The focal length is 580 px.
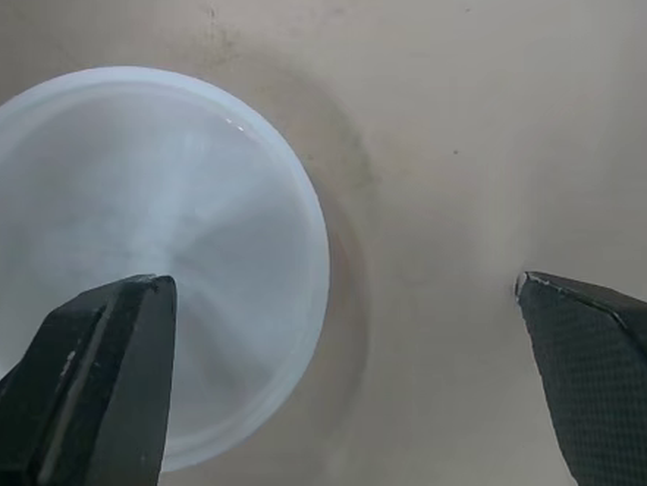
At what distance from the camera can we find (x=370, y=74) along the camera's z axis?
0.336 feet

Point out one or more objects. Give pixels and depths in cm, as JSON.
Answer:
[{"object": "flat lid", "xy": [125, 259], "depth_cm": 10.1}]

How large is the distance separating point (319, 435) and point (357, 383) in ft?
0.037

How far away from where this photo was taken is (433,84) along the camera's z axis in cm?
10.2

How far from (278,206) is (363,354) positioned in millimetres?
30

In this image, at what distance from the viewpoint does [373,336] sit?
10.2 centimetres

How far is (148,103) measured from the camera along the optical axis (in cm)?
9.5

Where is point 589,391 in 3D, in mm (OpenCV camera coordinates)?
(37, 21, 82)

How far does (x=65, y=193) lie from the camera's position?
0.316ft

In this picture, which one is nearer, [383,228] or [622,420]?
[622,420]

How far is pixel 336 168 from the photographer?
0.335 ft

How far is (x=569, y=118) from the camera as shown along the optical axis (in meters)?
0.102

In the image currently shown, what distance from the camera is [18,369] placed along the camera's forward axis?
63 mm

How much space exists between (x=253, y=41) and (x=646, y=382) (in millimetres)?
80

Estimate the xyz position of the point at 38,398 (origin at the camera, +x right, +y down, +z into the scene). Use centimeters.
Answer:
(-3.1, 1.7, 6.0)

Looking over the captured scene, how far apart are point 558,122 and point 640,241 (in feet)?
0.081
